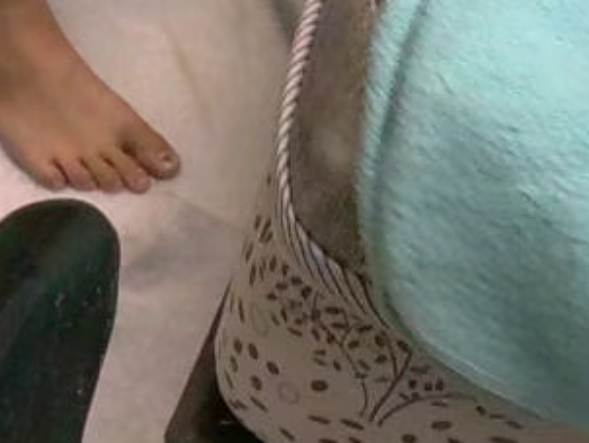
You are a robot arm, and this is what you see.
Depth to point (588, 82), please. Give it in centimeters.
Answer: 17.3
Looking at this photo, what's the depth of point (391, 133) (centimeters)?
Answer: 17.2
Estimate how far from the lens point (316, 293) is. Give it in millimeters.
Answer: 229
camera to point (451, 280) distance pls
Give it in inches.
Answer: 6.6
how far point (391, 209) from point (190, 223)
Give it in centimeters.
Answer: 49.2
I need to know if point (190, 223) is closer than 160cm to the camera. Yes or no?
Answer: Yes.
